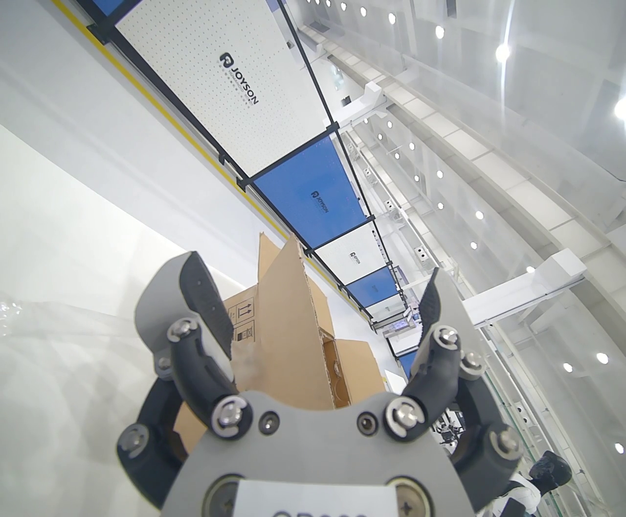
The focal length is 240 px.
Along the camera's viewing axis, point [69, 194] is 308 mm out.
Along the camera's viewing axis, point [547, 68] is 3982 mm out.
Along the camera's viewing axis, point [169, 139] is 1629 mm out.
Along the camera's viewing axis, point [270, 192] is 2612 mm out.
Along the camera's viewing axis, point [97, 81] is 1199 mm out.
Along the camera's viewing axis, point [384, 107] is 8280 mm out.
